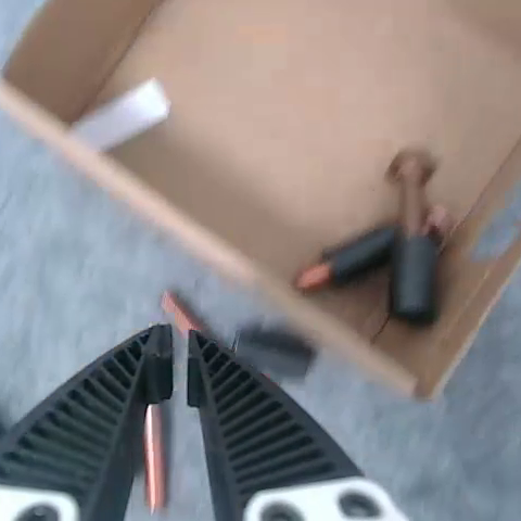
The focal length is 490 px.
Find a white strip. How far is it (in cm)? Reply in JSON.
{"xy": [124, 115], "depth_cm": 24.3}
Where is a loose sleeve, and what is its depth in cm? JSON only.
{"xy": [272, 351], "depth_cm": 21.6}
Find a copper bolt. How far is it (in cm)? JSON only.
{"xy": [151, 456], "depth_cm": 21.8}
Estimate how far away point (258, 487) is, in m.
0.081
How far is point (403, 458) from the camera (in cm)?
22.7
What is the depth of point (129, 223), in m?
0.239
